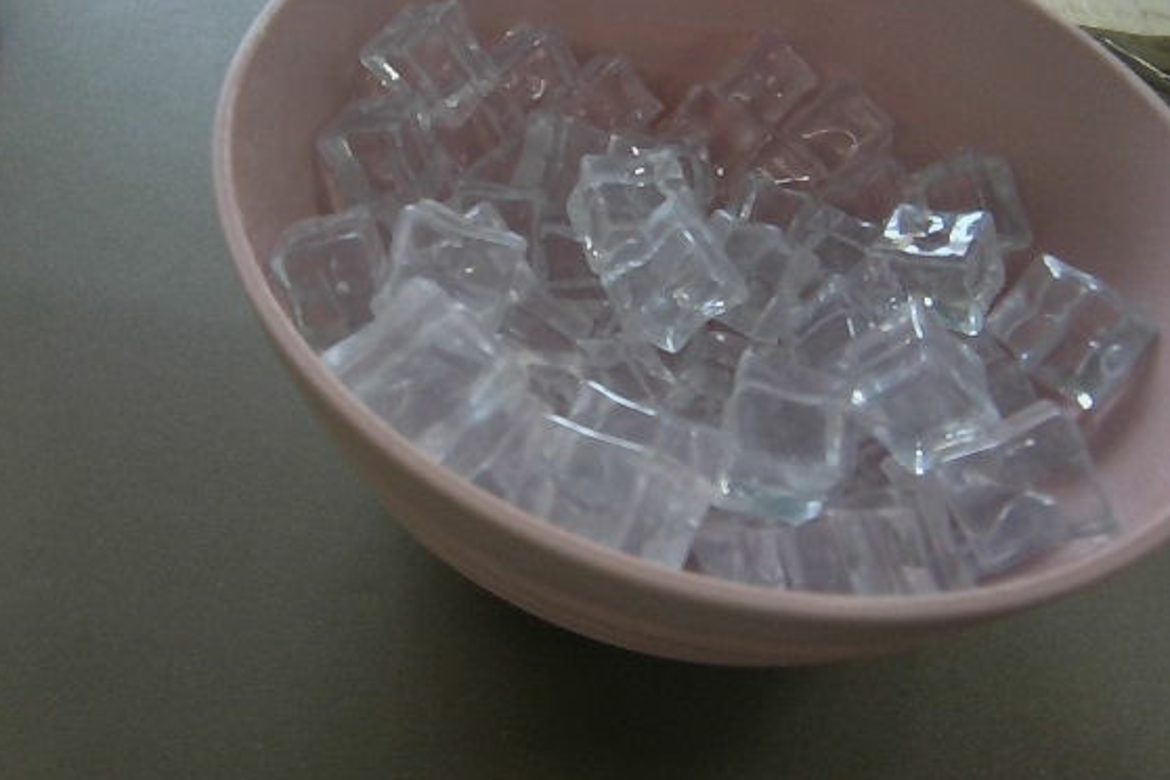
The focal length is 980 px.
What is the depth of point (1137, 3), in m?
0.402
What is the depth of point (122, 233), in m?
0.290
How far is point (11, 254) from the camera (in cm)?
28.0
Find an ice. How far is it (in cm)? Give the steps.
Location: (1068, 328)
Endpoints: (1015, 285), (1127, 380)
Span in the image = √((1127 - 1015)² + (380 - 285)²) = 147 px
Real span ≈ 3.0 cm
Depth = focal length · real span / span in the image = 980 · 3.0 / 147 = 20.0 cm
